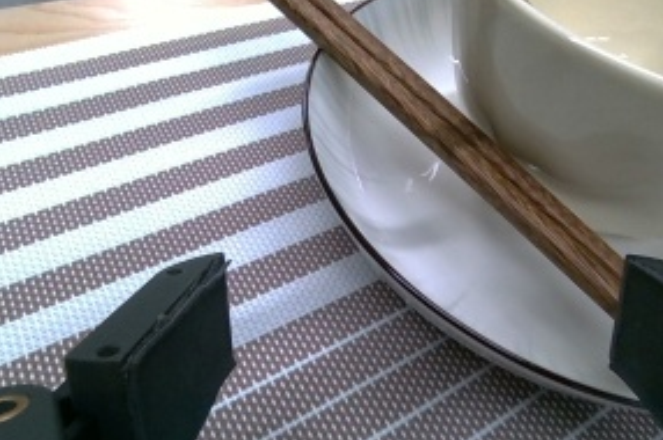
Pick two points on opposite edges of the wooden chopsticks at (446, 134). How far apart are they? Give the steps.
Real span ~ 1.2 cm
Edge pixels: (432, 149), (462, 117)
Apparent span = sqrt((462 - 432)**2 + (149 - 117)**2) = 44 px
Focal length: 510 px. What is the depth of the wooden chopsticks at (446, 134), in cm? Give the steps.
Depth = focal length * real span / apparent span = 510 * 1.2 / 44 = 13.9 cm
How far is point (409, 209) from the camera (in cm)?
15.2
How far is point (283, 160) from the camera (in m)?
0.17
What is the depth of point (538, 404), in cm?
13.2
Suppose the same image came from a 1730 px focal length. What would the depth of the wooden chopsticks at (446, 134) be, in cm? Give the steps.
Depth = focal length * real span / apparent span = 1730 * 1.2 / 44 = 47.2 cm
